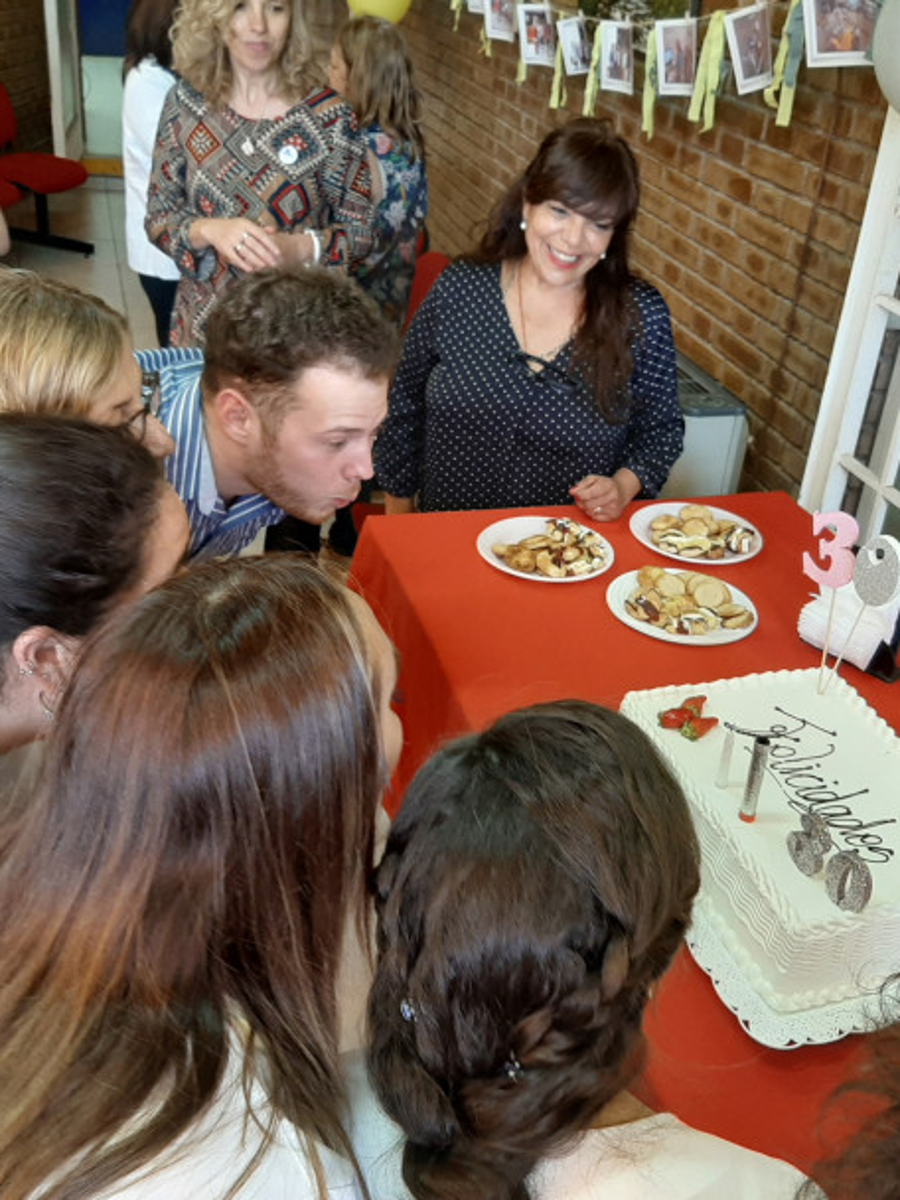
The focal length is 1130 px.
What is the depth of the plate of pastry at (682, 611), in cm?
186.9
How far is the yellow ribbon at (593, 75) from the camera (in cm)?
330.8
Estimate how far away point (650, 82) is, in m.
2.994
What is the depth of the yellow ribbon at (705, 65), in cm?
272.5
